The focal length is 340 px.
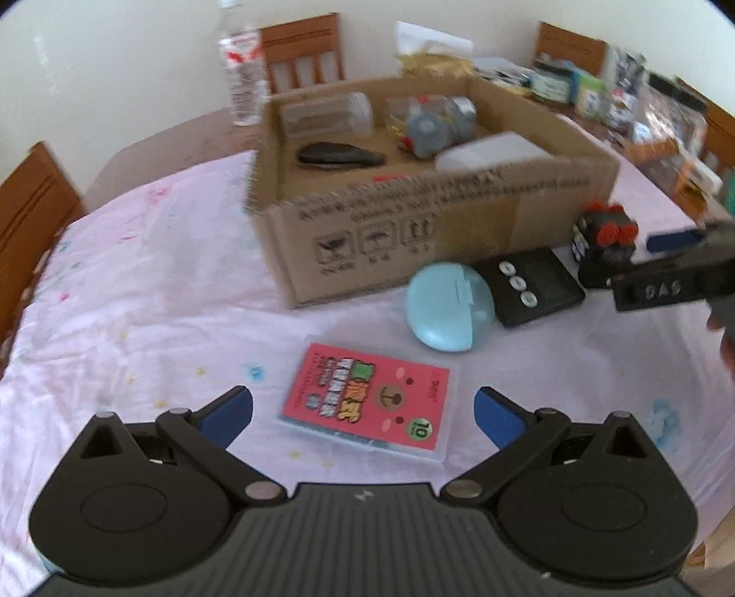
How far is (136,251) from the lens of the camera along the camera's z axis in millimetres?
271

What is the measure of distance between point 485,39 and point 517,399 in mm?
1564

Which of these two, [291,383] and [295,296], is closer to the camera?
[291,383]

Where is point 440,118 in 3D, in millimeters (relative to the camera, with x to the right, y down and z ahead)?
(71, -174, 273)

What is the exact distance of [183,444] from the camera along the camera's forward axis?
0.236ft

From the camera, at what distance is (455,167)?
21.7 centimetres

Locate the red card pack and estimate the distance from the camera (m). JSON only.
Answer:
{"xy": [367, 399], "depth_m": 0.163}

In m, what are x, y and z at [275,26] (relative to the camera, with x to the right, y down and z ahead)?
(-0.299, -0.962, 0.840)

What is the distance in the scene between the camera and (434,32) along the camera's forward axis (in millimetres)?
401

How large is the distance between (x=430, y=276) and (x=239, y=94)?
1.422 feet

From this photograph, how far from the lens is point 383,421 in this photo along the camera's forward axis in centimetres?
15.5

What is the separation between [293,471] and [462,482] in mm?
114

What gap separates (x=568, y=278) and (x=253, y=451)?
8.69 inches

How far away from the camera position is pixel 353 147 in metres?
0.30

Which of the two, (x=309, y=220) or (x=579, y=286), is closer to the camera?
(x=309, y=220)

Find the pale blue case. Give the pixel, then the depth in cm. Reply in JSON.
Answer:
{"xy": [450, 312], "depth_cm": 17.8}

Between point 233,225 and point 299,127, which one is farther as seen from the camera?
point 299,127

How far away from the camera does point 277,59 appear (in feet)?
3.03

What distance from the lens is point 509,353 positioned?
7.11 inches
